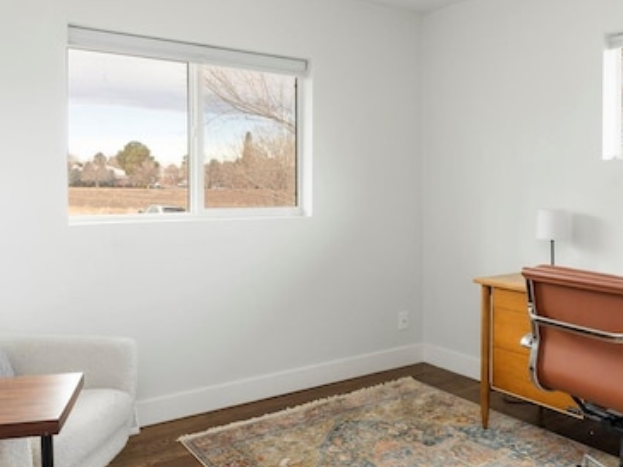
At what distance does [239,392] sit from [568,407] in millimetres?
1857

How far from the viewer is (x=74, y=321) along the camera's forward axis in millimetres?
3125

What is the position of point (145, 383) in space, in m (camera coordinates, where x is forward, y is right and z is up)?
(3.32, -0.91, -0.82)

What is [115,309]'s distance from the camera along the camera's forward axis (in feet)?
10.6

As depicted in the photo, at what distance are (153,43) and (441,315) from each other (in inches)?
104

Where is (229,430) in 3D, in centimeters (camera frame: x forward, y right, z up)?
(322, -44, -105)

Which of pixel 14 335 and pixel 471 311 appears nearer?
pixel 14 335

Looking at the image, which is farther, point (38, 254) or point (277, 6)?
point (277, 6)

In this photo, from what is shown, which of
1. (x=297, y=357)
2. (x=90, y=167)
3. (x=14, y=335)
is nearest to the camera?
(x=14, y=335)

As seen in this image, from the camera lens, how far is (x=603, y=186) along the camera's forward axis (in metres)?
3.25

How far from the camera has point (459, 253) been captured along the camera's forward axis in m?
4.16

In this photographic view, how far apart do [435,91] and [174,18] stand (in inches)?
75.5

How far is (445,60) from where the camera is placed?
4185mm

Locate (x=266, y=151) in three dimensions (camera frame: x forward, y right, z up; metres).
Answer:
(3.86, -0.29, 0.53)

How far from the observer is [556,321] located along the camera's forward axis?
2258 millimetres

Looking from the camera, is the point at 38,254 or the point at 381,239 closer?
the point at 38,254

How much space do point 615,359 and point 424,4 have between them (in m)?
2.89

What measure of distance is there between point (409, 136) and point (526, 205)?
3.44 feet

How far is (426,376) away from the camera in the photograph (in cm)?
409

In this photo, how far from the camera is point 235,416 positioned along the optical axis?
345 cm

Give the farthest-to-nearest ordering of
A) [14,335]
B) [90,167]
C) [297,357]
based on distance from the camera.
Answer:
[297,357]
[90,167]
[14,335]

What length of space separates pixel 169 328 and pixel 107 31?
1.65 metres

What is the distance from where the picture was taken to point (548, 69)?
3506 mm
